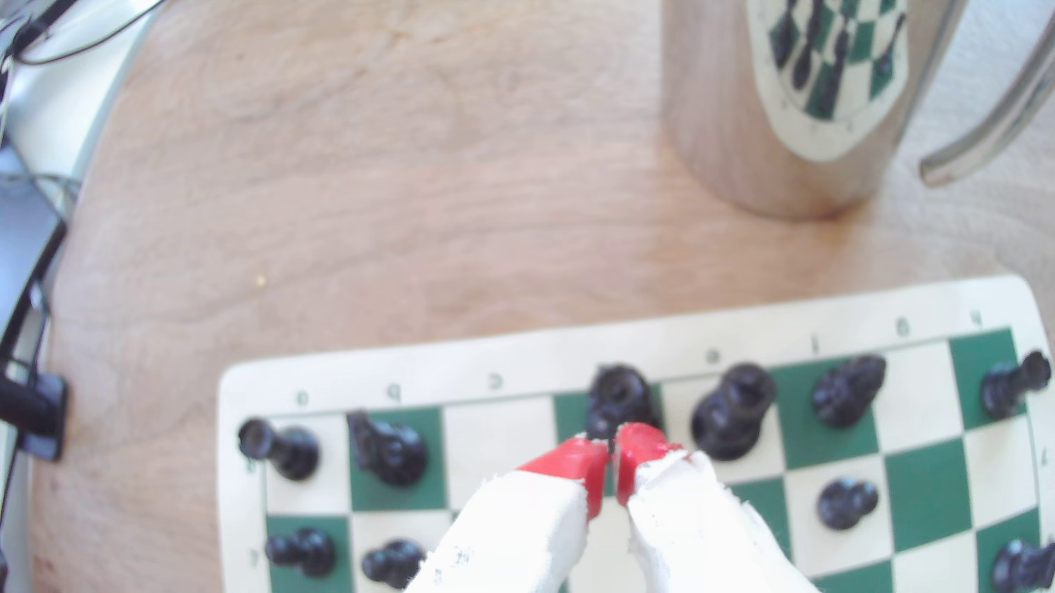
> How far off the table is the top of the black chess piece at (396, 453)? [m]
0.038 m
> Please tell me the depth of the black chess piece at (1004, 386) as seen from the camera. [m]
0.196 m
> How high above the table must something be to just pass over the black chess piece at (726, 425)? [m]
0.056 m
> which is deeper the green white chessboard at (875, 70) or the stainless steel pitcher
The stainless steel pitcher
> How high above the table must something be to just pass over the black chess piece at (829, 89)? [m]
0.100 m
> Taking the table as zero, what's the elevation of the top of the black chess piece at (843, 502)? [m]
0.029 m
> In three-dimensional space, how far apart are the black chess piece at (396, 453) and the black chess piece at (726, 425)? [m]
0.105 m
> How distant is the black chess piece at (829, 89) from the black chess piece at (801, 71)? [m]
0.011 m
